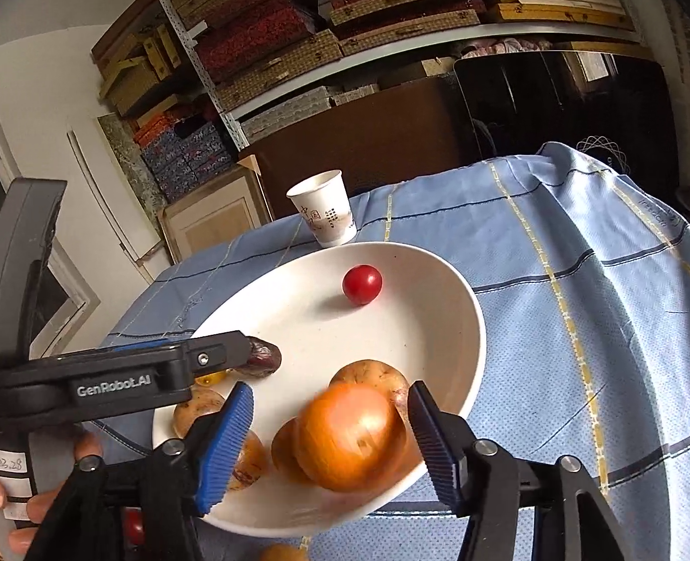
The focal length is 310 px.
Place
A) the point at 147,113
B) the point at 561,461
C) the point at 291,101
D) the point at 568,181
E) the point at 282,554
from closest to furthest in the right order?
the point at 561,461, the point at 282,554, the point at 568,181, the point at 291,101, the point at 147,113

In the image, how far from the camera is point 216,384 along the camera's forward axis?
0.752 feet

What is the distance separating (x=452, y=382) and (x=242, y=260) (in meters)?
0.411

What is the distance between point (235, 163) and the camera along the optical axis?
121.3 centimetres

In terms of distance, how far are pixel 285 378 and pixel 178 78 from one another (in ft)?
5.388

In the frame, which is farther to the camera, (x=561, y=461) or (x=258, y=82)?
(x=258, y=82)

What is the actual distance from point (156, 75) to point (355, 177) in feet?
3.717

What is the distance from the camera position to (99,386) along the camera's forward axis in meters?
0.076

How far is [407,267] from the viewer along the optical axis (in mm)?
250

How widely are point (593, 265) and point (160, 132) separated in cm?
175.5

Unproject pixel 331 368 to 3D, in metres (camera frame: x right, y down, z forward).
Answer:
(-0.010, 0.064, 0.219)

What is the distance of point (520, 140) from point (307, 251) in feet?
3.000

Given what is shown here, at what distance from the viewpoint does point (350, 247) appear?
29.5 centimetres

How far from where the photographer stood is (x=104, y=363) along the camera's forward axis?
0.079 metres

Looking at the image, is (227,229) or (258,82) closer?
(258,82)

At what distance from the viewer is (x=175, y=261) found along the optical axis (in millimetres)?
1421

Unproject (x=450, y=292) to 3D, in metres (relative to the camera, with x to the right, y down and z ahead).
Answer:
(0.072, 0.007, 0.202)

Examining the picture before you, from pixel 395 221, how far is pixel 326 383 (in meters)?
0.239

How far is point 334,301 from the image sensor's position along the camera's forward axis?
0.925 ft

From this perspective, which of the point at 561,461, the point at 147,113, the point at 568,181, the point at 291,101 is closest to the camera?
the point at 561,461

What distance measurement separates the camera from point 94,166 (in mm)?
1066

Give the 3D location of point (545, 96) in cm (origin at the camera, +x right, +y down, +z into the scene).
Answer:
(68.0, -64.0, 74.0)

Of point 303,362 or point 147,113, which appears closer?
point 303,362
